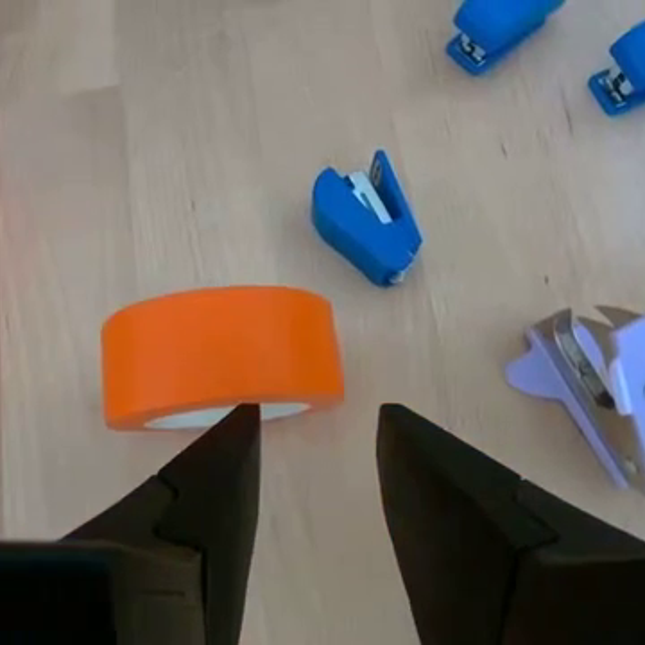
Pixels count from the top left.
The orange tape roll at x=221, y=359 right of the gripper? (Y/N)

N

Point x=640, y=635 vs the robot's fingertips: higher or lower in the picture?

lower

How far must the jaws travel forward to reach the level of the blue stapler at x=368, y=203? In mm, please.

83 mm

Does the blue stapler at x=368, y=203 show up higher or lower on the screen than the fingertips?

higher

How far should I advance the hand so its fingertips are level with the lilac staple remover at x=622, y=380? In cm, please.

2.8 cm

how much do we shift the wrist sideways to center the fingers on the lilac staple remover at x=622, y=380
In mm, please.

75 mm to the right

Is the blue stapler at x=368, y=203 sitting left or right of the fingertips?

right

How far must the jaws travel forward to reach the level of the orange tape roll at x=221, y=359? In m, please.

0.018 m

